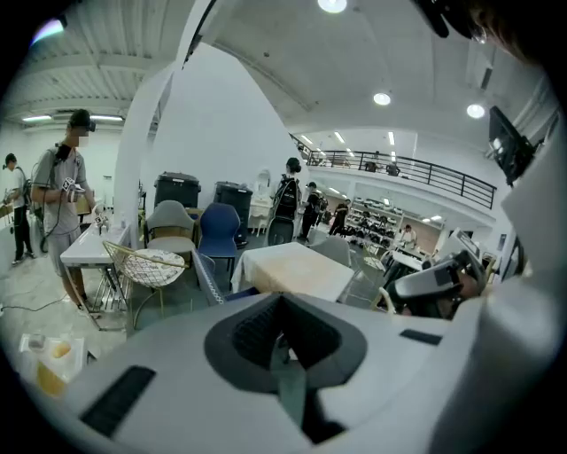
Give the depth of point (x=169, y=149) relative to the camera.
157.0 cm.
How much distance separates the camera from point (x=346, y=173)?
That's 460.7 cm.
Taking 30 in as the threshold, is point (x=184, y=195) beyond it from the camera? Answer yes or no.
yes
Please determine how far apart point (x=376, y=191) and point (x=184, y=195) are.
Straight line: 555.5 cm.
